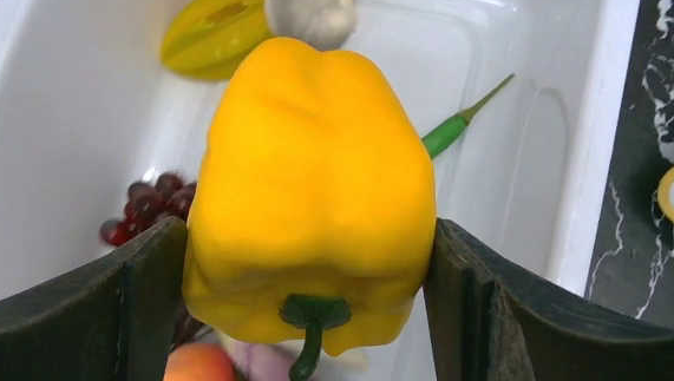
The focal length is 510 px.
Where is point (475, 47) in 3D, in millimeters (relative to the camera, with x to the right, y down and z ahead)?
(103, -107, 377)

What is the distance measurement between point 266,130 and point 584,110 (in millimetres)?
161

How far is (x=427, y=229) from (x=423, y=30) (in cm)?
29.4

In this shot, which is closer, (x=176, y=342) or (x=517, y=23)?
(x=176, y=342)

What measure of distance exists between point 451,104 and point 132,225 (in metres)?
0.24

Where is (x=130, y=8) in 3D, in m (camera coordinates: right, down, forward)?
(-0.141, -0.124, 0.341)

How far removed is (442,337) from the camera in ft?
0.43

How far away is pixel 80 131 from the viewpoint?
32.8 cm

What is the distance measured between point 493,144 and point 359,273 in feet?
0.87

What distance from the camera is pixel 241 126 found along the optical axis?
122 millimetres

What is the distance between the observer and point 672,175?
0.31 meters

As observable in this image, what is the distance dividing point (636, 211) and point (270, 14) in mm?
285

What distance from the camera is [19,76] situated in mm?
274

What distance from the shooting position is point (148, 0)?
355mm

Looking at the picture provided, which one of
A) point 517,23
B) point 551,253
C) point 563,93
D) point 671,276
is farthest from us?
point 517,23

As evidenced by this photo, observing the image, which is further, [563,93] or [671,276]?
[671,276]

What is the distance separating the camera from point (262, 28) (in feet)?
1.18

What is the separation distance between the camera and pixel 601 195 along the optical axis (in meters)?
0.21

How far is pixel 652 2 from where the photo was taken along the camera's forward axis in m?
0.37

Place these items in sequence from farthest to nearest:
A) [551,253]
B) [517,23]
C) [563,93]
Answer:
[517,23]
[563,93]
[551,253]

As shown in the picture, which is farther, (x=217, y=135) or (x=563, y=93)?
(x=563, y=93)

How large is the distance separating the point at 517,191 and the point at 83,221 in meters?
0.29

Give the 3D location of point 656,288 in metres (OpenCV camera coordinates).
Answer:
(0.210, 0.064, 0.337)
